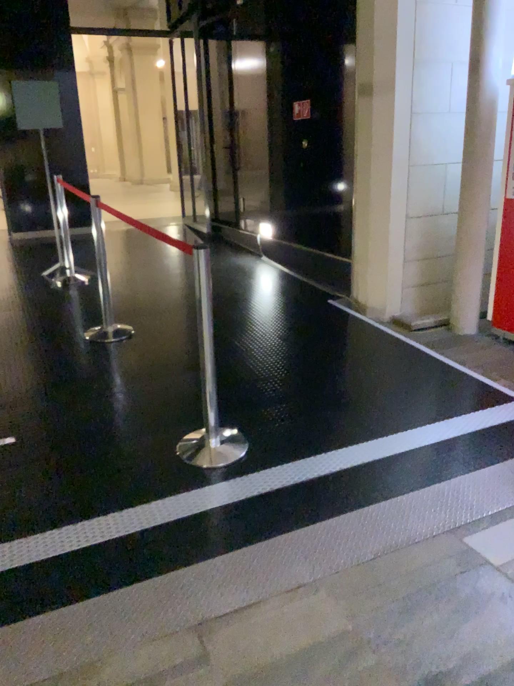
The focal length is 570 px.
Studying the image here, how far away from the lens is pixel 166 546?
217 centimetres

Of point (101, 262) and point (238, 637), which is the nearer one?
point (238, 637)

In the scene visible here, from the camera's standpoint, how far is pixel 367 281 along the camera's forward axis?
480 centimetres

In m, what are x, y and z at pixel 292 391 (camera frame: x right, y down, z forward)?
(0.21, 0.33, 3.41)

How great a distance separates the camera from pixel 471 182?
4141 millimetres

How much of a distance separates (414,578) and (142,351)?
2.40m

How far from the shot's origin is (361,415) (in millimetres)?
3127

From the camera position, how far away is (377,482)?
2.56 metres

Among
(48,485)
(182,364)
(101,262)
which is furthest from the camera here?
(101,262)

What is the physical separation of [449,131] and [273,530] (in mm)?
3686

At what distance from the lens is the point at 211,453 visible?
2.77 meters

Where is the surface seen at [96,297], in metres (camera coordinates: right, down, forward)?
(-1.14, -0.27, 4.10)

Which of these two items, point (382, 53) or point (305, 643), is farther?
point (382, 53)

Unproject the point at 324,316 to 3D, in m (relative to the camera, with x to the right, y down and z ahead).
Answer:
(0.55, -0.15, 4.60)

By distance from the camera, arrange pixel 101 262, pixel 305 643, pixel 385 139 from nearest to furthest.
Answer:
pixel 305 643 → pixel 101 262 → pixel 385 139

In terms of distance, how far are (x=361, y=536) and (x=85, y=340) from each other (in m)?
2.48

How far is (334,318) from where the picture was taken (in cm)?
454

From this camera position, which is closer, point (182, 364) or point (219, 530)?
point (219, 530)

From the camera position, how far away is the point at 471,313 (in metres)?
4.39

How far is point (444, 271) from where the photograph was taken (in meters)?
4.91

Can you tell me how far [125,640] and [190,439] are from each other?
3.90 feet

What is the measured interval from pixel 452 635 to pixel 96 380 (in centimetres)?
244

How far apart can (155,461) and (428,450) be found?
4.35ft
